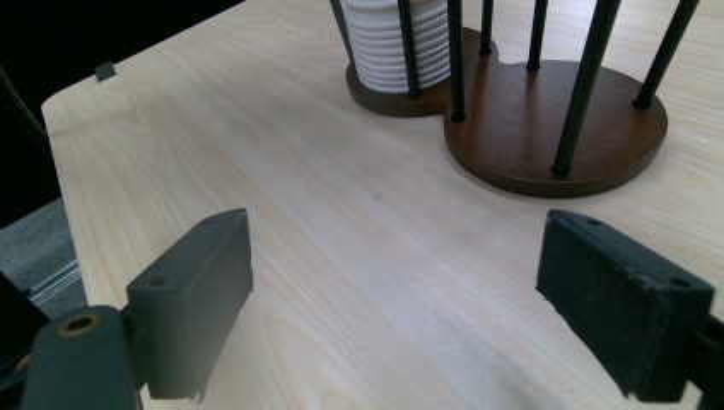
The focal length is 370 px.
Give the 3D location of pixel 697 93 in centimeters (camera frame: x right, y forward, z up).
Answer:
(18.2, 19.9, 6.0)

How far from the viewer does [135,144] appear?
11.65 inches

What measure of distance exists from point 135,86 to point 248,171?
0.757ft

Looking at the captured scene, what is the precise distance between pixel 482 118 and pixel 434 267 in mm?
94

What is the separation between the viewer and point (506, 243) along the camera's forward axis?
0.163m

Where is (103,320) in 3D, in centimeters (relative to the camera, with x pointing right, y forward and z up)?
(-4.3, 6.2, -1.9)

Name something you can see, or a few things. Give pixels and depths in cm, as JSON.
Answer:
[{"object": "brown double holder", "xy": [547, 128], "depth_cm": 19.1}]

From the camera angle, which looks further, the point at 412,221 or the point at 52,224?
the point at 52,224

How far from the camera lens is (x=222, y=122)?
0.288 m

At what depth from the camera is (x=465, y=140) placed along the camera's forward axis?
0.198m

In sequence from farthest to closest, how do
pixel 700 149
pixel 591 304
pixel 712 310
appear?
pixel 700 149, pixel 712 310, pixel 591 304

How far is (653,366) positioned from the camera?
6.5cm

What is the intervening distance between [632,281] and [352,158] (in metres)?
0.172

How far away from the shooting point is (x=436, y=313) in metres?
0.149

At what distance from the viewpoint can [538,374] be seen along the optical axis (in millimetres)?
127

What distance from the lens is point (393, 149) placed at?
222 mm

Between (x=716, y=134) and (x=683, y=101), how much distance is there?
0.028 metres

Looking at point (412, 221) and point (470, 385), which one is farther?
point (412, 221)
